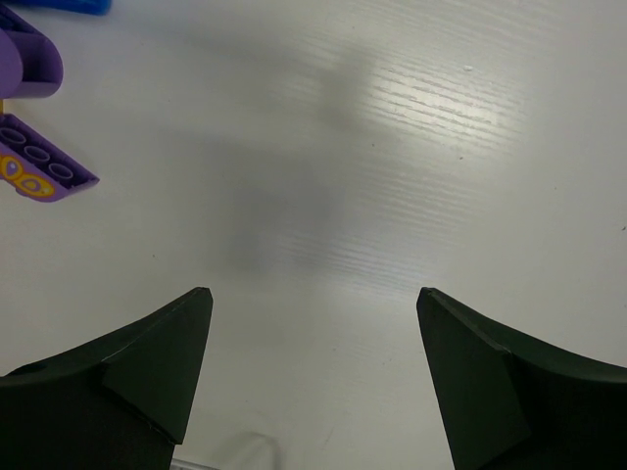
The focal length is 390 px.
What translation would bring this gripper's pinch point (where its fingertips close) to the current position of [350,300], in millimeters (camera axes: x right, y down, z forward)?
(23, 20, 117)

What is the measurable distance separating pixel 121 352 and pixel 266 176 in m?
0.167

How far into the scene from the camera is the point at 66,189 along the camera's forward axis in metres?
0.218

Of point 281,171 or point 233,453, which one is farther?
point 233,453

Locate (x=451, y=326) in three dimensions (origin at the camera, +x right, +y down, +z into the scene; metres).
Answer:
(0.038, 0.025, 0.112)

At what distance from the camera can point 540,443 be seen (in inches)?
2.69

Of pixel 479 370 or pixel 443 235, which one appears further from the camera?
pixel 443 235

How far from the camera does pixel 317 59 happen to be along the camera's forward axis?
0.697ft

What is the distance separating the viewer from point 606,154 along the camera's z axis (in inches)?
8.69

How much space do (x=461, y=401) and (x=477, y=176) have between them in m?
0.159

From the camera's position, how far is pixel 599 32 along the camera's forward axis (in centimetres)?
19.9

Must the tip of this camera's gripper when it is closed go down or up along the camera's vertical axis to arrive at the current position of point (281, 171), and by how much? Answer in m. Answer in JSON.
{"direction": "up", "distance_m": 0.063}

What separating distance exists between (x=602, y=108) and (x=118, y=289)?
12.87 inches

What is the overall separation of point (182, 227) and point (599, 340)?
0.970 feet

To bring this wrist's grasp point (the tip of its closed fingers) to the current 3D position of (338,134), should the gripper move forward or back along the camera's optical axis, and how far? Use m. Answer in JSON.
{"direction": "forward", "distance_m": 0.078}

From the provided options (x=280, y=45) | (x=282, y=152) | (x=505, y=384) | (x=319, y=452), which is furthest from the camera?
(x=319, y=452)

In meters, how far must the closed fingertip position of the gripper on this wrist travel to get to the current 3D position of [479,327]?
0.066

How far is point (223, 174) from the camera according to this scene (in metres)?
0.239

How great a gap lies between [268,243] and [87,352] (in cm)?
17.2

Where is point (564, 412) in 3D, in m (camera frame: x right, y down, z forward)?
(0.039, 0.028, 0.061)

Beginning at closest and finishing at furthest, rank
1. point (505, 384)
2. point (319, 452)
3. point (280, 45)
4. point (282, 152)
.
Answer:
1. point (505, 384)
2. point (280, 45)
3. point (282, 152)
4. point (319, 452)

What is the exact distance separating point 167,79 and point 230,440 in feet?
0.917

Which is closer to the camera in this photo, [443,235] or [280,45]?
[280,45]

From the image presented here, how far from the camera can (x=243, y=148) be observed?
0.233 m

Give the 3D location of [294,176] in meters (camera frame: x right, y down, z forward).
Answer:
(-0.016, -0.039, 0.237)

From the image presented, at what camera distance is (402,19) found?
203 mm

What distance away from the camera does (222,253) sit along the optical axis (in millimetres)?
259
